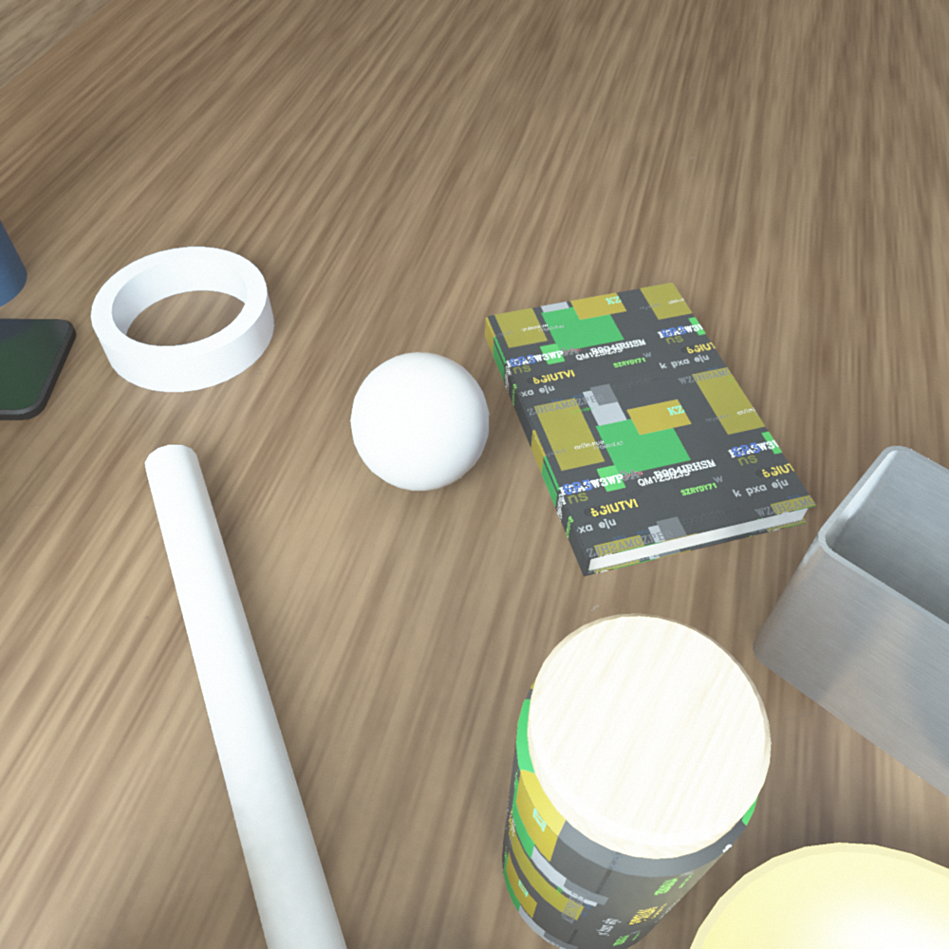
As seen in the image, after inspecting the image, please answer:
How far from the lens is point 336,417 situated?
1.500 ft

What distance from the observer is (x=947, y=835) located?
326 millimetres

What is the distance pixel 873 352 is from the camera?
19.32 inches

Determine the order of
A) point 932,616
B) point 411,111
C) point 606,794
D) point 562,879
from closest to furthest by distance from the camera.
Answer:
1. point 606,794
2. point 562,879
3. point 932,616
4. point 411,111

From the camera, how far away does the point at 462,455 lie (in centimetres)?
39.0

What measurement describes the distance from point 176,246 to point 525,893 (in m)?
0.449

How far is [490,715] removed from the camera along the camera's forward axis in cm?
35.5

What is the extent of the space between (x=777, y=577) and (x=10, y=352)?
430mm

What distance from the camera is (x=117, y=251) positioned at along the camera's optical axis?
544 mm

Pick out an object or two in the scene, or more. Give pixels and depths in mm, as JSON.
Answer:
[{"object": "book", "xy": [641, 428], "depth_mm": 433}]

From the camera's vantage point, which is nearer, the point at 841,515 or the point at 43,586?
the point at 841,515

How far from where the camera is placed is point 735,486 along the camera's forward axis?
16.15 inches

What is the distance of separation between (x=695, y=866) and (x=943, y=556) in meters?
0.212

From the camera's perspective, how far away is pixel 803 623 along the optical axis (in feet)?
1.093

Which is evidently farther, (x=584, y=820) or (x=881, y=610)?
(x=881, y=610)

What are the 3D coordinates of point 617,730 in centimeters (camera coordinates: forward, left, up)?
(20.2, -3.4, -6.2)

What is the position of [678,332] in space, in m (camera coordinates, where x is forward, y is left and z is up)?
(0.477, -0.116, 0.081)

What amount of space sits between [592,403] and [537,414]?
3.0 centimetres
